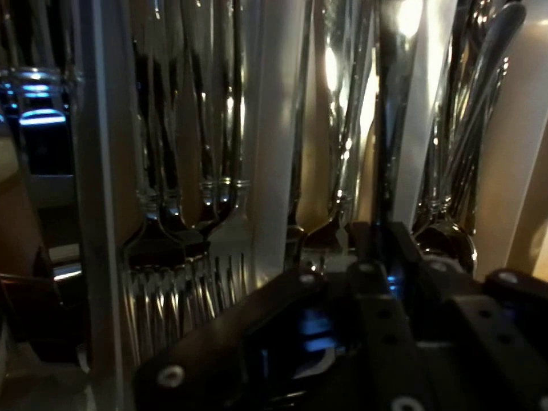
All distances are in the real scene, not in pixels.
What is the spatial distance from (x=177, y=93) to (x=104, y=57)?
0.030m

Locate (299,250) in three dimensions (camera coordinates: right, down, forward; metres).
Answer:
(0.014, 0.024, 0.222)

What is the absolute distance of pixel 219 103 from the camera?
0.185m

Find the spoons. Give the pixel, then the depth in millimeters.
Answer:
(447, 242), 238 millimeters

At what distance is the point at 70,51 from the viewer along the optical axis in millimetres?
154

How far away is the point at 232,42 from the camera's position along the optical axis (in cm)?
18.0

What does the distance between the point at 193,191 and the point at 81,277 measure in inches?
2.32

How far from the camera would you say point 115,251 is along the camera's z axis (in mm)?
185

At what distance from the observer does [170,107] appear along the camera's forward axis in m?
0.177

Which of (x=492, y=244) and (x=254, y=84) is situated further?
(x=492, y=244)

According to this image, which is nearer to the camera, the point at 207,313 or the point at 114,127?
the point at 114,127

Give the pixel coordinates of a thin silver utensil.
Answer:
(393,85)

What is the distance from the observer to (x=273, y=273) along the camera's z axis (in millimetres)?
210

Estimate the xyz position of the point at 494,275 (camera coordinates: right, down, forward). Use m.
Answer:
(0.064, 0.020, 0.118)

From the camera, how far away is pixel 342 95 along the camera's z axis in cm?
20.9

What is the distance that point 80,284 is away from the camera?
0.184 m

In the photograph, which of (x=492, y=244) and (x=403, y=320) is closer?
(x=403, y=320)

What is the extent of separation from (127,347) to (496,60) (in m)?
0.230

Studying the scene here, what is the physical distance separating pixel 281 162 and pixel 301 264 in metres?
0.060
